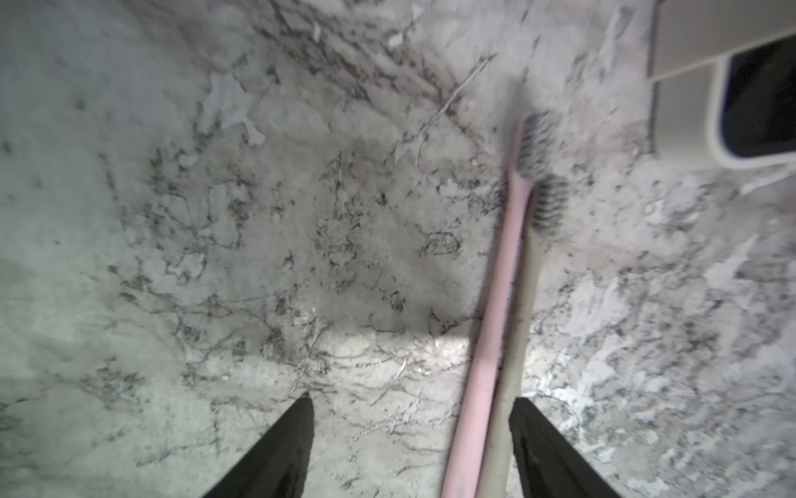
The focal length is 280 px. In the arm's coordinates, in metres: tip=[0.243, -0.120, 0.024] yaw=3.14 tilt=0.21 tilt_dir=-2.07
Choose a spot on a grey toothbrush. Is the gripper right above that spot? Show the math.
Grey toothbrush: at (523, 311)
Going straight down, the gripper lands at: (401, 368)
Offset right in the picture ≈ 0.046 m
Offset up in the picture ≈ 0.025 m
Picture right, in the arm's axes = (cos(yaw), sin(yaw)) = (cos(3.14), sin(3.14)) = (-1.000, 0.002)
Picture up, in the arm's axes = (-sin(yaw), cos(yaw)) = (-0.002, -1.000)
Move = offset right * picture right + offset up * picture up = 0.046 * (-1.000, 0.002) + 0.025 * (-0.002, -1.000) = (-0.046, -0.025) m
Target = tip + move = (0.243, -0.120) + (-0.046, -0.025) = (0.197, -0.145) m
Length of the move = sqrt((-0.046)^2 + (-0.025)^2) = 0.052 m
Lined up (within 0.02 m)? 0.052 >= 0.02, so no
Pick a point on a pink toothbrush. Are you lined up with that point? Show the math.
Pink toothbrush: at (494, 311)
Going straight down, the gripper lands at: (401, 368)
Offset right in the picture ≈ 0.036 m
Offset up in the picture ≈ 0.025 m
Picture right, in the arm's axes = (cos(yaw), sin(yaw)) = (cos(3.14), sin(3.14)) = (-1.000, 0.002)
Picture up, in the arm's axes = (-sin(yaw), cos(yaw)) = (-0.002, -1.000)
Move = offset right * picture right + offset up * picture up = 0.036 * (-1.000, 0.002) + 0.025 * (-0.002, -1.000) = (-0.036, -0.025) m
Target = tip + move = (0.243, -0.120) + (-0.036, -0.025) = (0.207, -0.145) m
Length of the move = sqrt((-0.036)^2 + (-0.025)^2) = 0.044 m
Lined up (within 0.02 m)? 0.044 >= 0.02, so no
